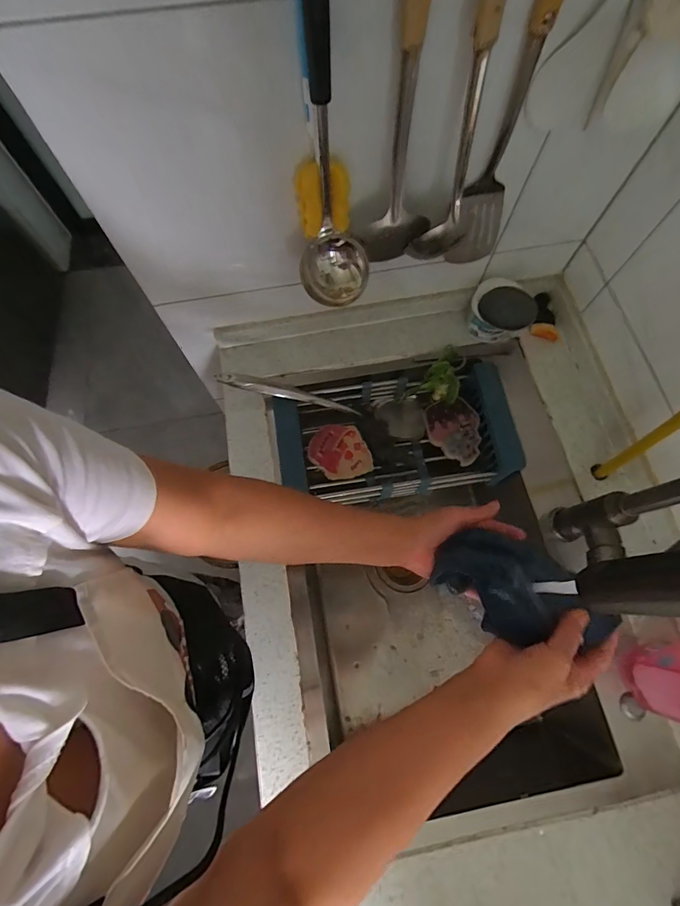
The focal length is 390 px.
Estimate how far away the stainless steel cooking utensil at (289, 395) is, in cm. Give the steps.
Edge pixels: (218, 376), (360, 412)
True size ≈ 24.7 cm
Size in the image = √((360 - 218)² + (412 - 376)²) = 146 px
Distance = focal length · true size / size in the image = 390 · 24.7 / 146 = 66.0 cm
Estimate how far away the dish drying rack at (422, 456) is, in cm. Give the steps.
Edge pixels: (277, 458), (513, 419)
True size ≈ 42.4 cm
Size in the image = √((513 - 277)² + (458 - 419)²) = 239 px
Distance = focal length · true size / size in the image = 390 · 42.4 / 239 = 69.2 cm
